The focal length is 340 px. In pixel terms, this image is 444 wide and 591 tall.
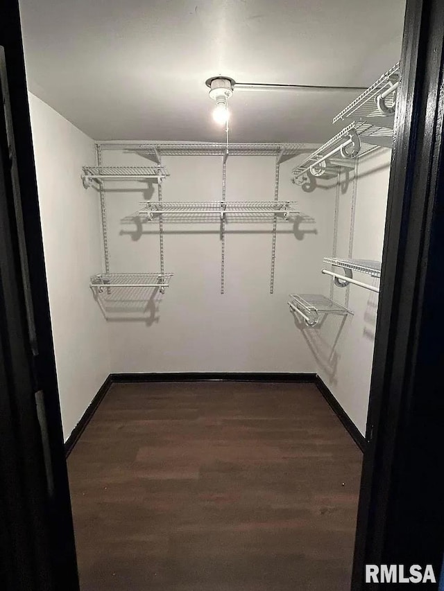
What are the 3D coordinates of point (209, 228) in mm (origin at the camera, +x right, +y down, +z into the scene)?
(-118, -620, 3121)

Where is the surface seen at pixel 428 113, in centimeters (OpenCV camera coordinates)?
(40, -35, 65)

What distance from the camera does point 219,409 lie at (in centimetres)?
290

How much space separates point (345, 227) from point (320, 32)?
5.64 feet

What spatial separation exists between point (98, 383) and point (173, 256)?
1.33 m

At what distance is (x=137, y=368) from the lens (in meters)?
3.36

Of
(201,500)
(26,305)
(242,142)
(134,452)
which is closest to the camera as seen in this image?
(26,305)

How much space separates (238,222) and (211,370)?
4.84ft

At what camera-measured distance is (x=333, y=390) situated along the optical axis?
118 inches

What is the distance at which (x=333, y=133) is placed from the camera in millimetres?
2643

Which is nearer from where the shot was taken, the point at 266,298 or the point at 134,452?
the point at 134,452

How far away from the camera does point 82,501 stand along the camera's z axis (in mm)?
1933

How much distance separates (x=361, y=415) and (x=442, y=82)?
2.28 meters

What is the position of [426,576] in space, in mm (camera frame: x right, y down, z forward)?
(483, 664, 801)

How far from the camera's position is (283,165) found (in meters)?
3.04

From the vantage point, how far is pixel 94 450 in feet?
7.80

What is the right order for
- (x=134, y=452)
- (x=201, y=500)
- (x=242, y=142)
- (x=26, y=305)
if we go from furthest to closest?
(x=242, y=142), (x=134, y=452), (x=201, y=500), (x=26, y=305)

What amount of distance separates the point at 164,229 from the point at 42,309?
2.39 m

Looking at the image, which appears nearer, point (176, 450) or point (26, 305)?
point (26, 305)

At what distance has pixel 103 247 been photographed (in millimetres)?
3117

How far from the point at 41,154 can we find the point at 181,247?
1374 mm

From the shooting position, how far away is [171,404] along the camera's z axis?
299 cm

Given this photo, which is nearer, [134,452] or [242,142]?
[134,452]
